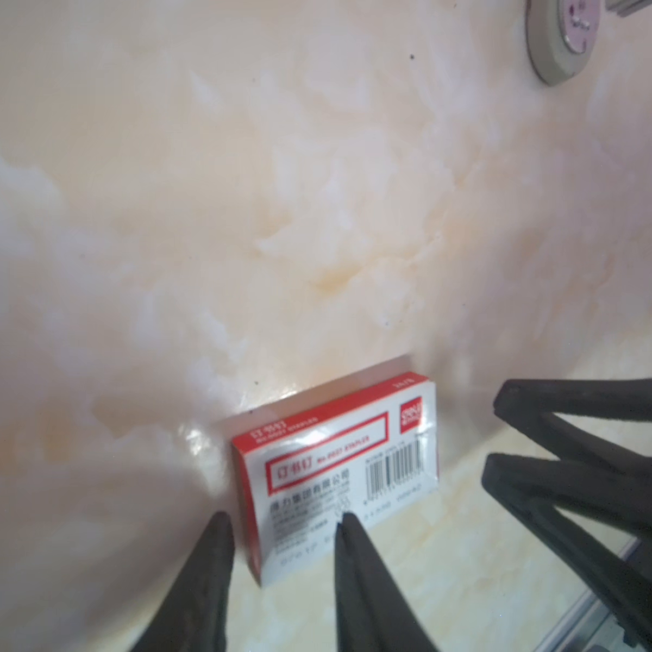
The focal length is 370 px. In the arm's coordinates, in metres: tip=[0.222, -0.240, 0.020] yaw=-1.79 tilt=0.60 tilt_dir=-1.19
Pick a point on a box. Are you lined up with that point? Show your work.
Box: at (340, 458)
Spot straight below the gripper: (272, 527)
Gap right in the image ~ 0.023 m
Gap up in the image ~ 0.012 m
Image right, in the arm's axes = (cos(yaw), sin(yaw)) = (cos(-1.79), sin(-1.79)) = (-0.217, -0.976)
Image up, in the arm's axes = (-sin(yaw), cos(yaw)) = (0.976, -0.217)
Move = gap right * image right + gap up * image up = 0.023 * (-0.217, -0.976) + 0.012 * (0.976, -0.217) = (0.007, -0.025) m
New position = tip + move = (0.222, -0.240) + (0.007, -0.025) = (0.229, -0.265) m
Distance to move = sqrt(0.007**2 + (-0.025)**2) = 0.026 m
Lined up (within 0.02 m)? 0.026 >= 0.02, so no
